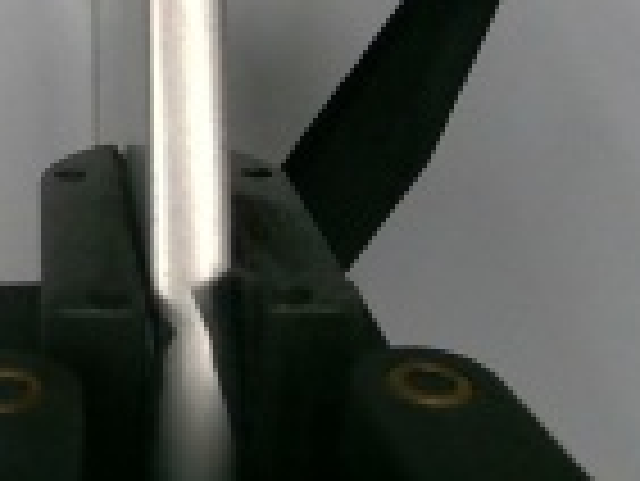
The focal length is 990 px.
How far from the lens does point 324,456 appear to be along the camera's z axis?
0.272 ft

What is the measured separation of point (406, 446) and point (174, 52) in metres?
0.04

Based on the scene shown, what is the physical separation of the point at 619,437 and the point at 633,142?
76 mm

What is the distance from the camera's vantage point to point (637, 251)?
0.28 metres

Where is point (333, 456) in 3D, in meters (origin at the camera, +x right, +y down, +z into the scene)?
(0.001, 0.017, 0.081)

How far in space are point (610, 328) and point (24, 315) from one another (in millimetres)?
219

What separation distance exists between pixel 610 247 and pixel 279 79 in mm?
96

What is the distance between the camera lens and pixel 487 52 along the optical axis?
0.28 m

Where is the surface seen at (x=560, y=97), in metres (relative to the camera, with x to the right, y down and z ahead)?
(0.061, -0.039, 0.283)

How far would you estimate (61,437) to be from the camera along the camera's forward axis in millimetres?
65

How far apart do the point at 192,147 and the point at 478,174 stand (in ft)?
0.67

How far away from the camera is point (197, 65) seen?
8.3 centimetres

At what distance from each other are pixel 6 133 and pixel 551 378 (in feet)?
0.52

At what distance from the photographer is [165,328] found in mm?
81

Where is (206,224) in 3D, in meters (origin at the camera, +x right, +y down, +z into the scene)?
(-0.010, -0.001, 0.083)

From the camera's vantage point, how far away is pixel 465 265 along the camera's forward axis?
0.911 ft

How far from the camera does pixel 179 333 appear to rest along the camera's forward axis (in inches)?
3.20

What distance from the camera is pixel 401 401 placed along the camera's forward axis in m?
0.07
